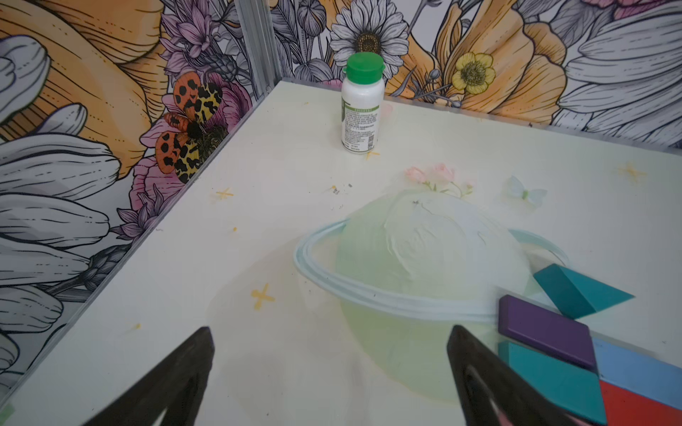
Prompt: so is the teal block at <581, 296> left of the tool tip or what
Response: Nope

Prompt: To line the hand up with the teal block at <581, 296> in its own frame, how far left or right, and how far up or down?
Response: Right: 21 centimeters; down: 7 centimeters

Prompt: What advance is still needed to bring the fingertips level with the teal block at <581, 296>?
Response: 8 centimeters

